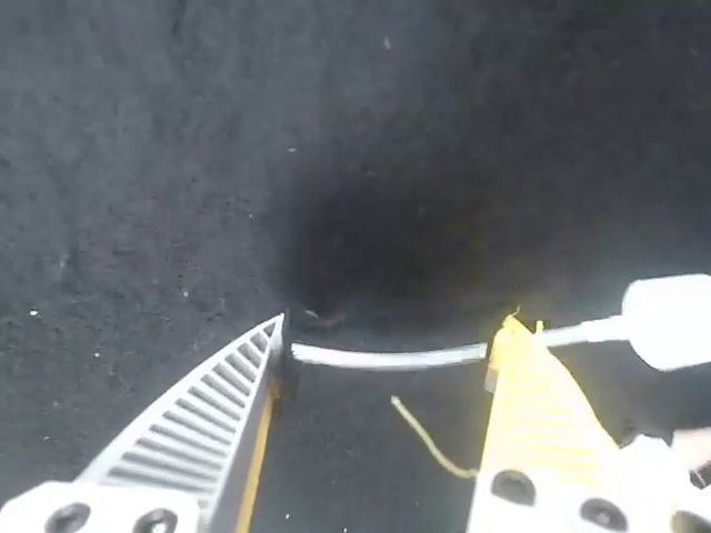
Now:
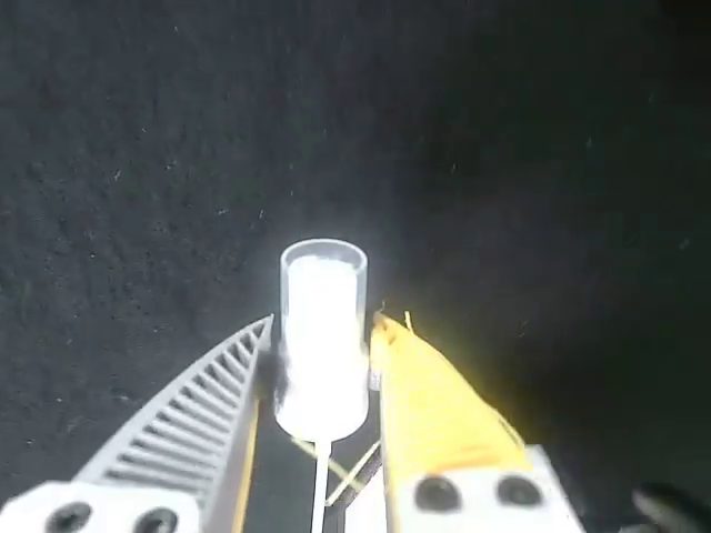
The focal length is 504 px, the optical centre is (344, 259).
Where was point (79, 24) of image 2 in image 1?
out of view
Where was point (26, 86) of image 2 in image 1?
out of view
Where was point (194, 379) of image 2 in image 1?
on the gripper
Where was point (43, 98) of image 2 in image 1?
out of view
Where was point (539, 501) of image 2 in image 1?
on the gripper
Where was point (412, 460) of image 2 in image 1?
on the gripper
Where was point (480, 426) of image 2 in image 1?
on the gripper
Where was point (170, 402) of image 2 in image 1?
on the gripper
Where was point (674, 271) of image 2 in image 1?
out of view
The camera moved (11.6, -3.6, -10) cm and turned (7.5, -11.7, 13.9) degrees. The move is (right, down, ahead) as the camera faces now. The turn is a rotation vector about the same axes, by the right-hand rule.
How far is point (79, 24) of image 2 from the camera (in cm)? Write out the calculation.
Match in image 1: out of view, so can't triangulate
Estimated depth ≈ 18.6 cm
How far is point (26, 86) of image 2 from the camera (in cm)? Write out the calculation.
Match in image 1: out of view, so can't triangulate
Estimated depth ≈ 19.5 cm
